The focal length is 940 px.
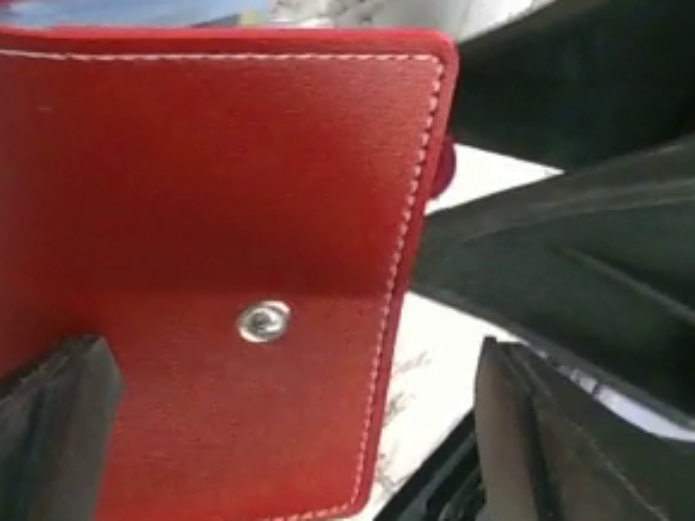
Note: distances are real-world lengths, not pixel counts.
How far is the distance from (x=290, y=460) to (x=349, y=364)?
0.077 ft

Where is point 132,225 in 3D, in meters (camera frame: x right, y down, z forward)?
(-0.032, -0.005, 0.140)

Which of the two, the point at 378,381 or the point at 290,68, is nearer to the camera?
the point at 290,68

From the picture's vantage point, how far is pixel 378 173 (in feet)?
0.48

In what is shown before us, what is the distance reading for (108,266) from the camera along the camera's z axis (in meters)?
0.14

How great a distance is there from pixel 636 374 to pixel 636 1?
94 mm

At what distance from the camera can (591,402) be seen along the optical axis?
4.41 inches

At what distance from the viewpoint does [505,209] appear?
18.4 centimetres

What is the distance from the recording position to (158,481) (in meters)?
0.17

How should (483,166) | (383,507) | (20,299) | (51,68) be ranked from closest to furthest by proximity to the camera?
(51,68) < (20,299) < (483,166) < (383,507)

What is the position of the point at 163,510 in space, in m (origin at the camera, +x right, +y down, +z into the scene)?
(-0.034, 0.046, 0.173)

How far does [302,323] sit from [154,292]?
0.086ft

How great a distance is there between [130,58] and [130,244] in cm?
3.0

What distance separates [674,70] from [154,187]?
6.34 inches

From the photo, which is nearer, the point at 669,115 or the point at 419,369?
the point at 669,115

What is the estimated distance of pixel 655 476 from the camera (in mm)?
90

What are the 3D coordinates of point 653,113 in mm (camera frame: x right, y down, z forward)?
(82, -40, 252)

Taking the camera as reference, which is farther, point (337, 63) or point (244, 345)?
point (244, 345)

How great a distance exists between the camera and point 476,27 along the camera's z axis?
0.983 ft

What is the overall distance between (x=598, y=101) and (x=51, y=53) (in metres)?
0.17

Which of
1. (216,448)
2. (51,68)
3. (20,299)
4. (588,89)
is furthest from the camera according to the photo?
(588,89)

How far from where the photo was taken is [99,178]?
134mm

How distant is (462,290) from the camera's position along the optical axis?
7.66 inches
